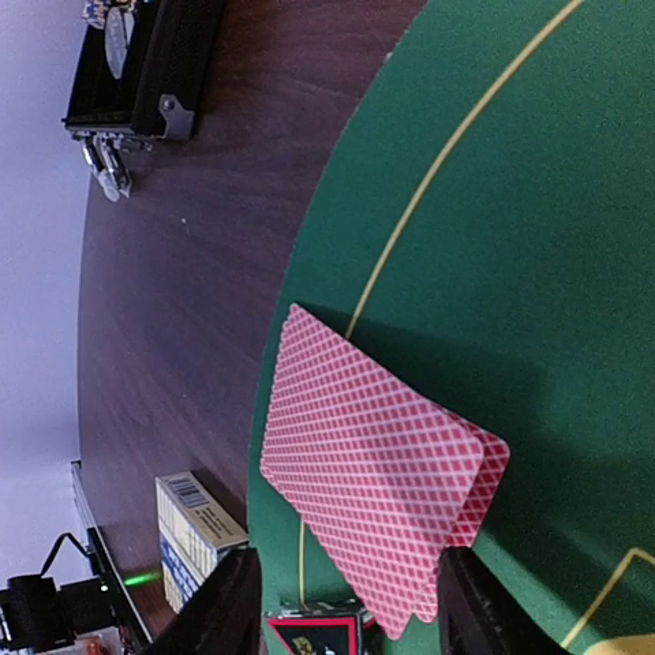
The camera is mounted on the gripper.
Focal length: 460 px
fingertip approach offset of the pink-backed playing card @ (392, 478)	2.3cm
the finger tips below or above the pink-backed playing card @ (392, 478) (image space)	below
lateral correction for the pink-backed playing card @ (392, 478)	1.1cm to the right
